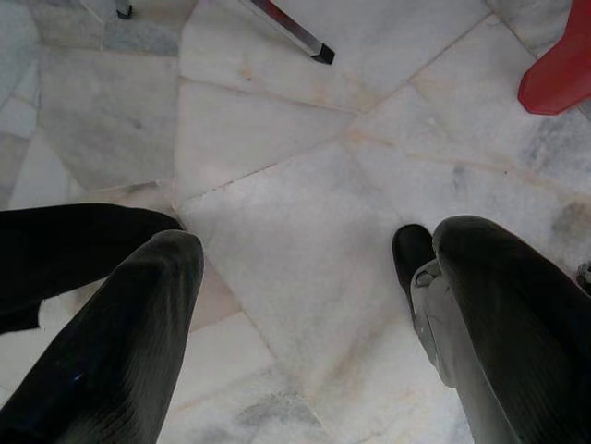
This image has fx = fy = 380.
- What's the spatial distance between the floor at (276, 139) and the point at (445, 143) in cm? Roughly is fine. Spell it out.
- twenty-eight centimetres
